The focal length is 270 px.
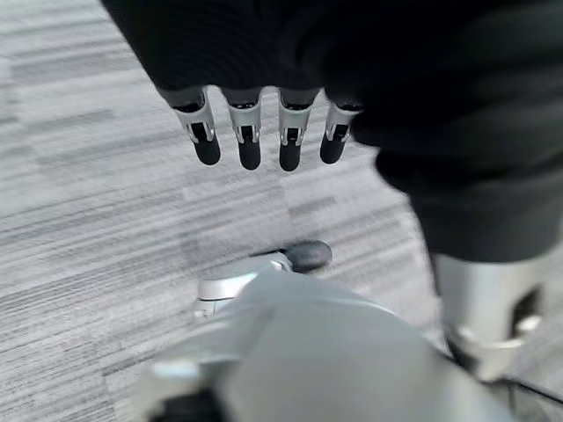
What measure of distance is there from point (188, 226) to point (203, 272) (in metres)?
0.107

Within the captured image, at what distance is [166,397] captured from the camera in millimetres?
148

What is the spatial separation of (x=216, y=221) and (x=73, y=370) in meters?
0.395

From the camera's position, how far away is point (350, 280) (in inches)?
26.43

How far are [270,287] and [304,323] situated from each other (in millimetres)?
66

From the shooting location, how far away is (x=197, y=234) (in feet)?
1.985

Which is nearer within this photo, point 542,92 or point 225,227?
point 542,92

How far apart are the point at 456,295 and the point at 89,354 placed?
2.191 feet

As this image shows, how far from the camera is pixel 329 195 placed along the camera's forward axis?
2.217 feet

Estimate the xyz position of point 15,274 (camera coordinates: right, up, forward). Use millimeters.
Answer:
(-524, -93, 527)

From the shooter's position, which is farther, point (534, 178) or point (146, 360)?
point (146, 360)

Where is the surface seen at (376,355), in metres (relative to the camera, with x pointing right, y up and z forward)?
(0.045, -0.066, 0.140)

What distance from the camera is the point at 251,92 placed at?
0.134 meters

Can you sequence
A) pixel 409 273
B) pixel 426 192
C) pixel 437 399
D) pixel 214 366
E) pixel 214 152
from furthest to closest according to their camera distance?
pixel 409 273 > pixel 214 152 > pixel 214 366 > pixel 437 399 > pixel 426 192

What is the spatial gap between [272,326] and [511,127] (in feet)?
0.512

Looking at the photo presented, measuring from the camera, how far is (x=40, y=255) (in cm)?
54.1

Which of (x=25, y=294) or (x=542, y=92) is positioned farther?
(x=25, y=294)

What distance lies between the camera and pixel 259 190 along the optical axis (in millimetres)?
640

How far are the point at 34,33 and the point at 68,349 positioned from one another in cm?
67.4

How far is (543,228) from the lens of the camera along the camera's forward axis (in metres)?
0.077

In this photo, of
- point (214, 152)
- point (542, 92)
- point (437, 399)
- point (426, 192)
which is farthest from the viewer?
point (214, 152)

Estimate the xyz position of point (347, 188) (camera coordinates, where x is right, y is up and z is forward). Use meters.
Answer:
(0.148, 0.095, 0.688)

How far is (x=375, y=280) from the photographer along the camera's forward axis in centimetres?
68.8
